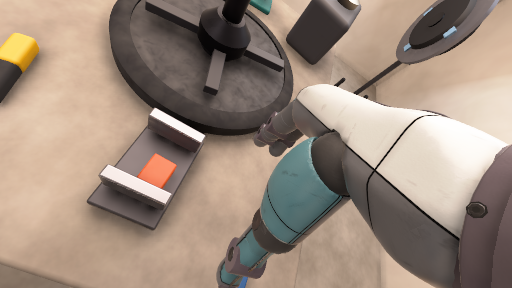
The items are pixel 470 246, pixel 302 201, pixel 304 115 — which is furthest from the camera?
pixel 304 115

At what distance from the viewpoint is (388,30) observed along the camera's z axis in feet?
7.95

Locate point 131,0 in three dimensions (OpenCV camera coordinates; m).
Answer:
(-0.335, -0.386, 0.567)

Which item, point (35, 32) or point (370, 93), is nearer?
point (35, 32)

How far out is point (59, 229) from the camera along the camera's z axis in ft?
1.21

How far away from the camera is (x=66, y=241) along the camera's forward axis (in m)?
0.37

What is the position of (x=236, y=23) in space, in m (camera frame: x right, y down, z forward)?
(-0.052, -0.323, 0.565)

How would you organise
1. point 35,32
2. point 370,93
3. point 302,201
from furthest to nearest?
point 370,93
point 35,32
point 302,201

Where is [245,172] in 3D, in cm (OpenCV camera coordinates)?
(-2.9, 7.9, 58.2)

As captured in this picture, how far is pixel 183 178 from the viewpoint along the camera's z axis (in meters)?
0.47

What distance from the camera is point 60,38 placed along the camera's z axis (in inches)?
19.78

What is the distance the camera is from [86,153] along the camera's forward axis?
0.43 meters

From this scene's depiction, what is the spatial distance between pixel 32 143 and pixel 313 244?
1565 millimetres

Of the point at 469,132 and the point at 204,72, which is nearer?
the point at 469,132

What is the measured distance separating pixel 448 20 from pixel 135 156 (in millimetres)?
1898

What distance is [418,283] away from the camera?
143.7 centimetres

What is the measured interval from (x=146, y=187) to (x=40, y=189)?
197 mm

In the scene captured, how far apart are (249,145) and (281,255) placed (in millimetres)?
304

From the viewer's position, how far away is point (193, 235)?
0.46 meters

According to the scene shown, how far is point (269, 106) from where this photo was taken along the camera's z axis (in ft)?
2.10

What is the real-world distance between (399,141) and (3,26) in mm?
755

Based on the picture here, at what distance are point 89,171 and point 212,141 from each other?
0.27 m
